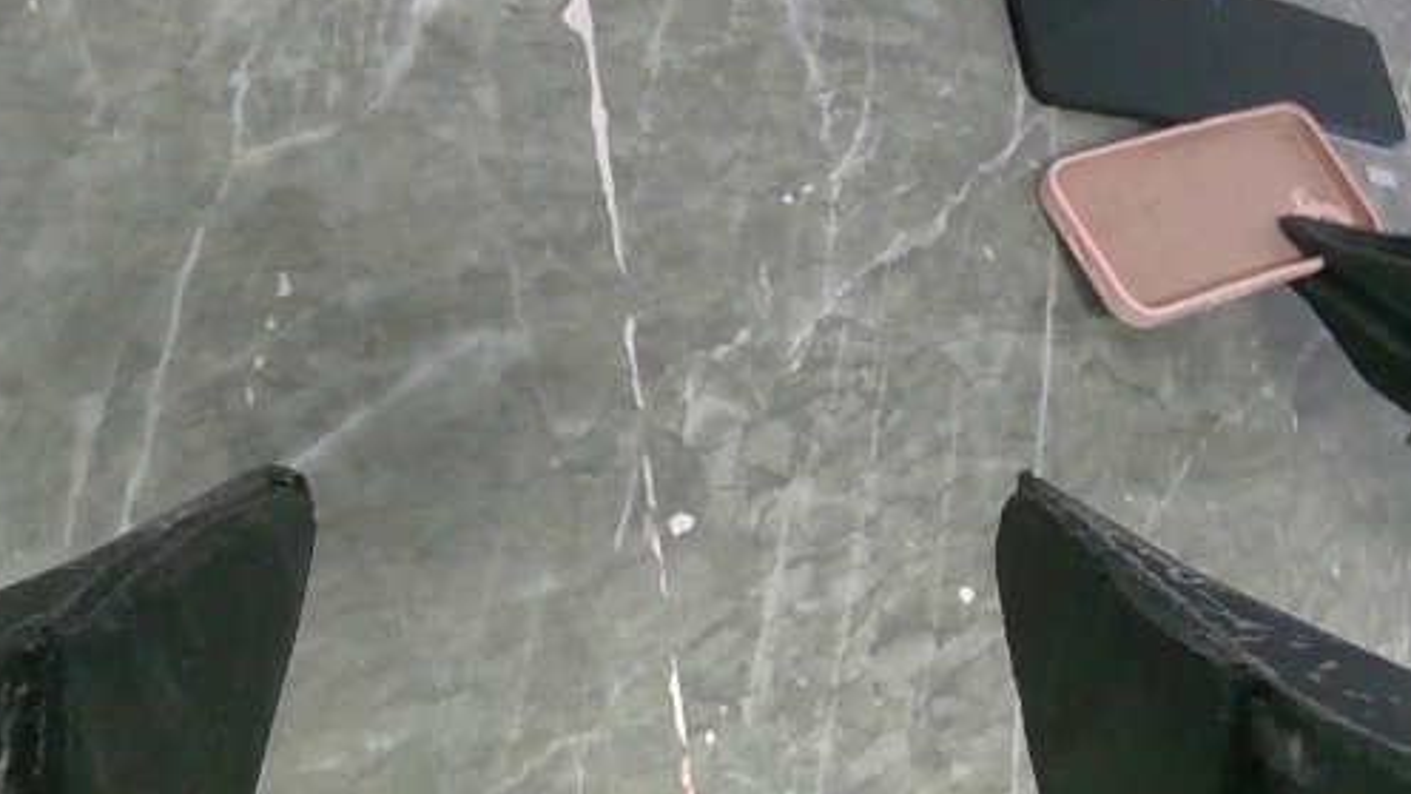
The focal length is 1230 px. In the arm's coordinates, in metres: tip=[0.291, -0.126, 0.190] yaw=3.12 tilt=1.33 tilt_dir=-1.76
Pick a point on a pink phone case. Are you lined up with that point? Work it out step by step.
Pink phone case: pixel (1162, 200)
Where the gripper would land, going straight down: (266, 663)
Error right in the image ≈ 0.330 m
Error up in the image ≈ 0.214 m
Image right, in the arm's axes = (cos(yaw), sin(yaw)) = (cos(3.12), sin(3.12)) = (-1.000, 0.022)
Image up, in the arm's axes = (-sin(yaw), cos(yaw)) = (-0.022, -1.000)
Move = error right * image right + error up * image up = 0.330 * (-1.000, 0.022) + 0.214 * (-0.022, -1.000) = (-0.335, -0.207) m
Goal = tip + move = (0.291, -0.126) + (-0.335, -0.207) = (-0.044, -0.333) m
Distance to move = sqrt((-0.335)^2 + (-0.207)^2) = 0.394 m
Lined up (within 0.02 m)? 0.394 >= 0.02, so no
